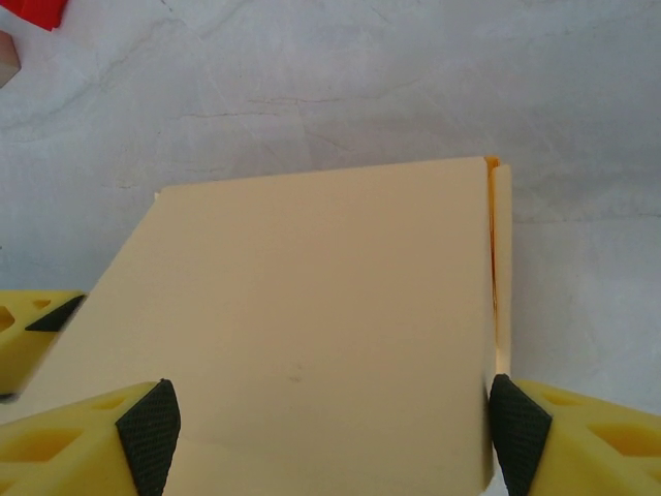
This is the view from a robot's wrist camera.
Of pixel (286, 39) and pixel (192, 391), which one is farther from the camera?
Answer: Pixel (286, 39).
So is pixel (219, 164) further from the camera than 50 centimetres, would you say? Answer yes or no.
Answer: No.
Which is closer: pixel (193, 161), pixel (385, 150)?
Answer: Pixel (385, 150).
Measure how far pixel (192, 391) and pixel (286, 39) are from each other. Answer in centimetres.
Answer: About 17.6 centimetres.
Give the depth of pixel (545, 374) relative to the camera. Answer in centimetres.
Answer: About 16.6 centimetres.
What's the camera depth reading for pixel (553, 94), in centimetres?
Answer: About 16.3 centimetres.
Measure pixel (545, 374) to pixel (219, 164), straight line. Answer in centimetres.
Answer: About 19.0 centimetres.
